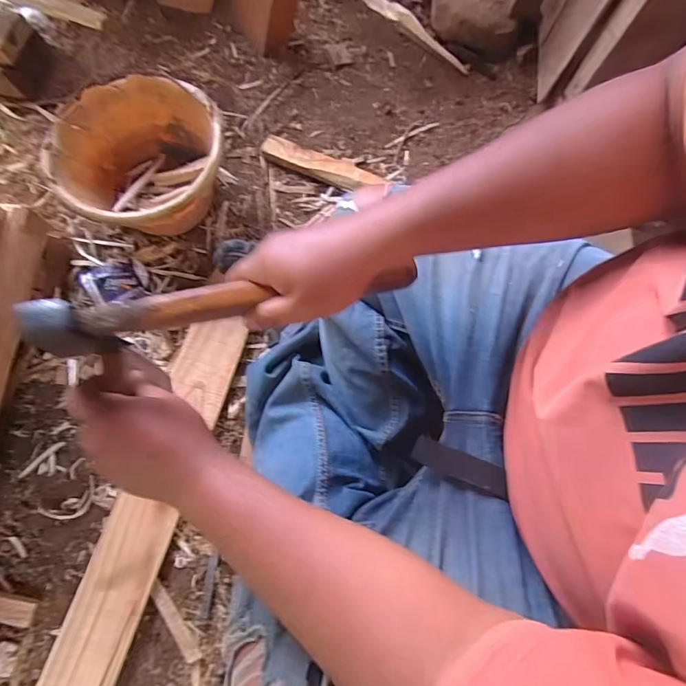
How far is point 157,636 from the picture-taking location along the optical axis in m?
0.610

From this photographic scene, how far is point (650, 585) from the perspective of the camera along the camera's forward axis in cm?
21.6

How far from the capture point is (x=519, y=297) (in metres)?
0.461

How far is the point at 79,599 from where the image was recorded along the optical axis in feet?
1.926

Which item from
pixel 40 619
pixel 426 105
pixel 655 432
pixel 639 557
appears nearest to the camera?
pixel 639 557

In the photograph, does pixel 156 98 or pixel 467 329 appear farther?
pixel 156 98

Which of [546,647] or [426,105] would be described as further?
[426,105]

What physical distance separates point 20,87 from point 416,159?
0.775 m

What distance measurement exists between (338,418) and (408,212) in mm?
318

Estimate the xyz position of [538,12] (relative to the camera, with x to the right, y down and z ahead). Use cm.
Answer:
(36.8, -62.2, 81.1)

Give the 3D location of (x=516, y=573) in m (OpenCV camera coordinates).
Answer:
(0.155, 0.206, 0.385)

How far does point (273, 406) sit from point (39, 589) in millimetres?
422

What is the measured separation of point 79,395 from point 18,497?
420 millimetres

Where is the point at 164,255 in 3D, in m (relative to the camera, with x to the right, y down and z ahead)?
(-0.313, -0.154, 0.758)

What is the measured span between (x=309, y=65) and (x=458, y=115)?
31.3 cm

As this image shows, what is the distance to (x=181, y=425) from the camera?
1.212 feet

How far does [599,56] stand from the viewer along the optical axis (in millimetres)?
619

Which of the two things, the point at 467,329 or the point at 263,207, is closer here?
the point at 467,329

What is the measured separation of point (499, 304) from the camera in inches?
18.20

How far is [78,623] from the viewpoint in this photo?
22.73 inches

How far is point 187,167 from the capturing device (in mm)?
753

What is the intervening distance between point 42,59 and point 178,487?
0.949 m

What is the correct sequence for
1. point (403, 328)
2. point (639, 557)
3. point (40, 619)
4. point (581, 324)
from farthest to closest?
1. point (40, 619)
2. point (403, 328)
3. point (581, 324)
4. point (639, 557)
